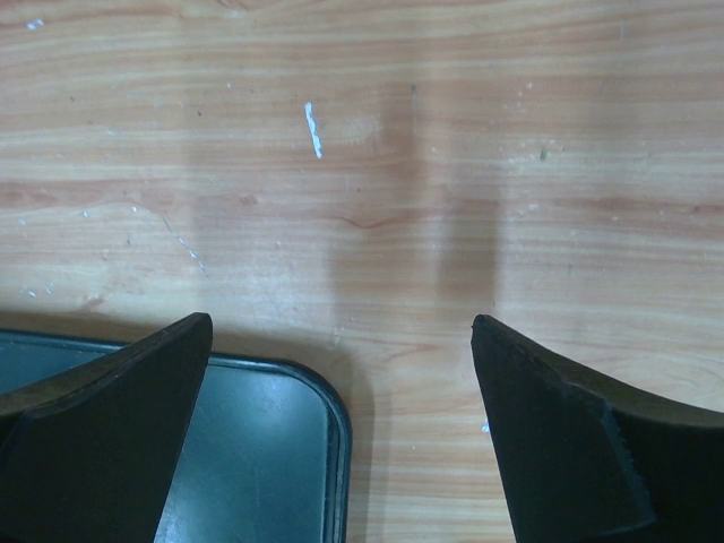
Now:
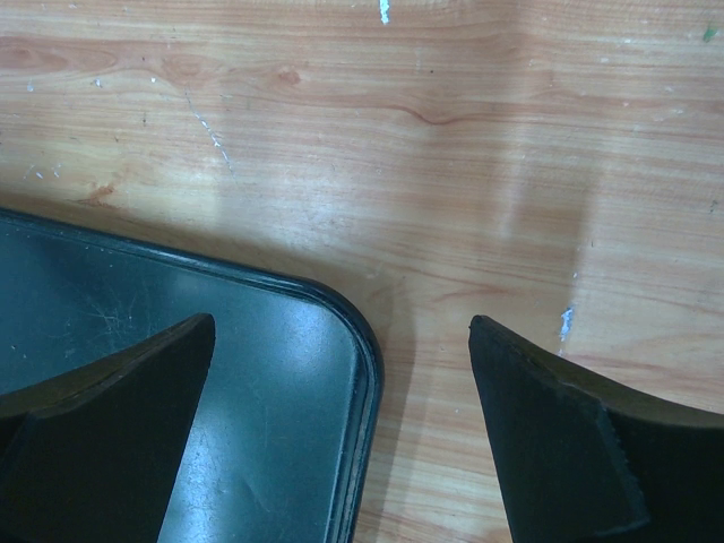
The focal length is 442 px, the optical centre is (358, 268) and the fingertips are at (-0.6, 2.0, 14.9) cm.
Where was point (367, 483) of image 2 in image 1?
[349, 522]
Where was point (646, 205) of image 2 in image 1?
[526, 273]
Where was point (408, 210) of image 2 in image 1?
[354, 294]
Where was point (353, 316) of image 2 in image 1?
[320, 383]
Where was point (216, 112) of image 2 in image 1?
[191, 230]
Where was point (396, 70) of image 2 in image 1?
[331, 190]
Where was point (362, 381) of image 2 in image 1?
[334, 435]
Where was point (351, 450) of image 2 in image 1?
[332, 495]
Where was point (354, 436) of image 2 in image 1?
[333, 482]
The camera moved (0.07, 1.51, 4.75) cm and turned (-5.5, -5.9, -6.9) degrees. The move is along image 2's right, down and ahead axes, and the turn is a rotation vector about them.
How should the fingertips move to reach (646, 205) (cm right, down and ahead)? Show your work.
Match in image 1: (526, 273)
Lens distortion: small
Without the rotation = (526, 273) rotated by (5.5, 5.9, 6.9) degrees = (581, 254)
Shift in x = 581 − 646 = -65 px
Pixels from centre = 581 − 358 = 223 px
Depth = (focal length × move right − pixels from centre × move ahead) / shift = (442 × 0.07 − 223 × 4.75) / (-65) = (30.94 − 1059.25) / (-65) = -1028.31 / (-65) = 15.8 cm
Right of the camera = (x − centre x) × depth / focal length = (646 − 358) × 15.8 / 442 = 10.3 cm
Down from the camera = (y − centre y) × depth / focal length = (205 − 268) × 15.8 / 442 = -2.3 cm
Offset = (right, down, depth) − fingertips = (10.3, -2.3, 15.8) − (-0.6, 2.0, 14.9) = (10.9, -4.3, 0.9) cm
Between the fingers? no
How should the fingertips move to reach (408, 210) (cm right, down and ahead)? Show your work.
Match in image 1: (354, 294)
Lens distortion: small
Without the rotation = (354, 294) rotated by (5.5, 5.9, 6.9) degrees = (399, 254)
Shift in y = 254 − 210 = 44 px
Pixels from centre = 254 − 268 = -14 px
Depth = (focal length × move down − pixels from centre × move ahead) / shift = (442 × 1.51 − (-14) × 4.75) / 44 = (667.42 − (-66.5)) / 44 = 733.92 / 44 = 16.7 cm
Right of the camera = (x − centre x) × depth / focal length = (408 − 358) × 16.7 / 442 = 1.9 cm
Down from the camera = (y − centre y) × depth / focal length = (210 − 268) × 16.7 / 442 = -2.2 cm
Offset = (right, down, depth) − fingertips = (1.9, -2.2, 16.7) − (-0.6, 2.0, 14.9) = (2.5, -4.2, 1.8) cm
Between the fingers? no
